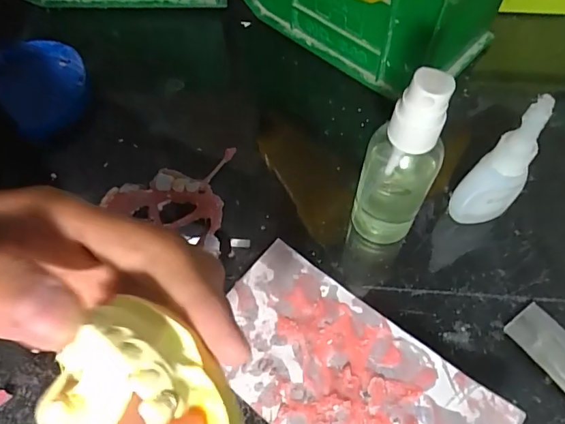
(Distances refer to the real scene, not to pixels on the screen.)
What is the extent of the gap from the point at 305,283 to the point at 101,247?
0.436ft

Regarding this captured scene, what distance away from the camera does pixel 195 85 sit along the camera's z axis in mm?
430

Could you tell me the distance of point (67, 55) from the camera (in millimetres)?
335

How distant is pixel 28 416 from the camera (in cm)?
22.5

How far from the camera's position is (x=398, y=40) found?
0.948 ft

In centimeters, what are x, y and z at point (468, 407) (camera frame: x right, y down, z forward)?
(8.4, 8.9, 21.0)

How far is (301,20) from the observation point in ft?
1.099

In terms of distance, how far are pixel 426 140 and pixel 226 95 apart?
276mm

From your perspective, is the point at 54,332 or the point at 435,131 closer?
the point at 54,332

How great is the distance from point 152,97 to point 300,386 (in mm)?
329

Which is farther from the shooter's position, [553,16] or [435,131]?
[553,16]

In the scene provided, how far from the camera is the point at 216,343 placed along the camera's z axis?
126 mm

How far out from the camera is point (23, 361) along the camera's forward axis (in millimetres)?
236

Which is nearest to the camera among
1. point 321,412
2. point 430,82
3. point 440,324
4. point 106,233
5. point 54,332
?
point 54,332

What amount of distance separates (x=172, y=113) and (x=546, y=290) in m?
0.358

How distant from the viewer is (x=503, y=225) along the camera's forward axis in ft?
0.882

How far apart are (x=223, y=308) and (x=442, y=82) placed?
116 mm

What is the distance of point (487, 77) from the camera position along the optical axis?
0.392m

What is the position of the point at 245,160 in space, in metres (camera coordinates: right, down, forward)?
(-0.039, -0.054, 0.493)

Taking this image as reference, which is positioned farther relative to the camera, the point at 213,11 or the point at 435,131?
the point at 213,11

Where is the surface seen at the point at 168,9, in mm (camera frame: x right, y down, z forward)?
(-91, -161, 371)

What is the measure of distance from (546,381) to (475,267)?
64mm

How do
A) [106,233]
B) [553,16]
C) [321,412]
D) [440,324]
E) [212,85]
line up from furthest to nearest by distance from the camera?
1. [212,85]
2. [553,16]
3. [440,324]
4. [321,412]
5. [106,233]
